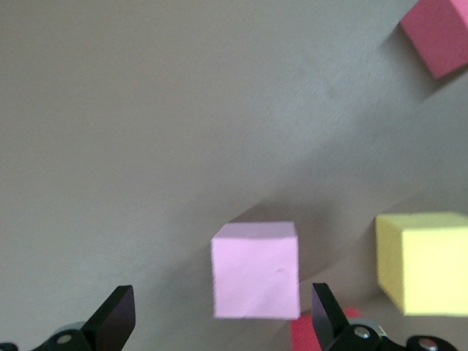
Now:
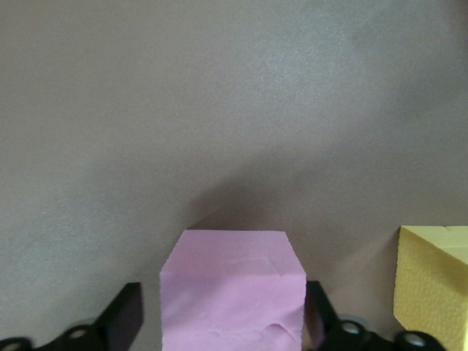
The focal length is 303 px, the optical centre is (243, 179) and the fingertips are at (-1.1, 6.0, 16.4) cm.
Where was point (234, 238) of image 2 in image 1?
[258, 225]
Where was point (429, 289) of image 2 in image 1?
[390, 253]
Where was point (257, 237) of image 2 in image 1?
[273, 224]
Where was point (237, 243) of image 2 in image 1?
[259, 227]
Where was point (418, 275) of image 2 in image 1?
[385, 246]
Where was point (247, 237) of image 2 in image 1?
[267, 225]
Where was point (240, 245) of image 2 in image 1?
[261, 228]
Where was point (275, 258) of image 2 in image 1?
[281, 232]
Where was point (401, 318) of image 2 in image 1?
[381, 282]
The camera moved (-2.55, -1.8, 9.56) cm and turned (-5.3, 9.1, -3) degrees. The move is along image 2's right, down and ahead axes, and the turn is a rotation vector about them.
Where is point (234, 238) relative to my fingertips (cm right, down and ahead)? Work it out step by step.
Match in image 1: (258, 225)
Lens distortion: small
Corrected for the turn = (258, 225) rotated by (5.3, -9.1, 3) degrees = (208, 196)
Parallax in y = 196 - 238 = -42 px
Pixels from centre = 196 - 179 = 17 px
Depth = (focal length * move down - pixels from centre * move ahead) / parallax = (303 * (-1.8) - 17 * 9.56) / (-42) = (-545.4 - 162.52) / (-42) = -707.92 / (-42) = 16.9 cm
Right of the camera = (x - centre x) * depth / focal length = (234 - 243) * 16.9 / 303 = -0.5 cm
Down from the camera = (y - centre y) * depth / focal length = (238 - 179) * 16.9 / 303 = 3.3 cm
Offset = (right, down, depth) - fingertips = (-0.5, 3.3, 16.9) - (-1.1, 6.0, 16.4) = (0.6, -2.7, 0.5) cm
Would the fingertips close on that exact spot? no
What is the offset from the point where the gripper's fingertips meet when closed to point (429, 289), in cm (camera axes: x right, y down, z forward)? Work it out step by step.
Match in image 1: (390, 253)
Lens distortion: small
Corrected for the turn = (390, 253) rotated by (5.3, -9.1, 3) degrees = (329, 226)
Parallax in x = 329 - 429 = -100 px
Pixels from centre = 329 - 243 = 86 px
Depth = (focal length * move right - pixels from centre * move ahead) / parallax = (303 * (-2.55) - 86 * 9.56) / (-100) = (-772.65 - 822.16) / (-100) = -1594.81 / (-100) = 15.9 cm
Right of the camera: about 9.9 cm
Down from the camera: about 5.9 cm
Offset = (right, down, depth) - fingertips = (9.9, 5.9, 15.9) - (-1.1, 6.0, 16.4) = (11.0, -0.1, -0.5) cm
Would the fingertips close on that exact spot? no
